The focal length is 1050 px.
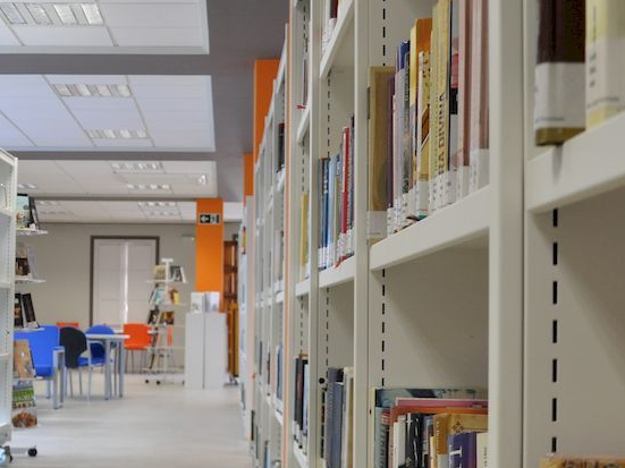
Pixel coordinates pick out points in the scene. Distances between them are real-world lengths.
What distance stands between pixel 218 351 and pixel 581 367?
1398cm

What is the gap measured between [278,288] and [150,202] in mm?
14335

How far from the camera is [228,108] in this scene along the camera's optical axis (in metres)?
10.3

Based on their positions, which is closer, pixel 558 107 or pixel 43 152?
pixel 558 107

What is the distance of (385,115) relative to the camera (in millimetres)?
1751

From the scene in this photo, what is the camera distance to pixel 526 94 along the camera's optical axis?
0.90 metres

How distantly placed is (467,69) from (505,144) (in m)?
0.30

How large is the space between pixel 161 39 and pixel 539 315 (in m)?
7.37

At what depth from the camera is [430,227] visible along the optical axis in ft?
4.12

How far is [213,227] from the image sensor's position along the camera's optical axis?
59.3 feet

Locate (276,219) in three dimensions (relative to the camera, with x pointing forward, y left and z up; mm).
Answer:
(4945, 173, 68)

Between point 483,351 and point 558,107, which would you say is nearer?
point 558,107

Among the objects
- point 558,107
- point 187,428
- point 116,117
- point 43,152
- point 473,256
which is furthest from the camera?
point 43,152

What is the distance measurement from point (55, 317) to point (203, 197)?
18.0 feet

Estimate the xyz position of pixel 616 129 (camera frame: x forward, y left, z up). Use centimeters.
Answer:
(70, -19, 7)

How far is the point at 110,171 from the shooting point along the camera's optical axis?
15.0 meters

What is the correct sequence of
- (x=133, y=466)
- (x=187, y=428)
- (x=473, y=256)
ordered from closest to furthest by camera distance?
(x=473, y=256) < (x=133, y=466) < (x=187, y=428)

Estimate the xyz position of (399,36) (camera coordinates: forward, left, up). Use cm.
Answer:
(185, -15, 34)

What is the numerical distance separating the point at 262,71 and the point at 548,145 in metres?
7.75

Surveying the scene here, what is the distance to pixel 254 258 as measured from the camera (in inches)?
351

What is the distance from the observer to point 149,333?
18.8 metres

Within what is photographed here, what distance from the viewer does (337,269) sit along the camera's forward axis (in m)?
2.19

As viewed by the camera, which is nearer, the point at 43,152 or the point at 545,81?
the point at 545,81
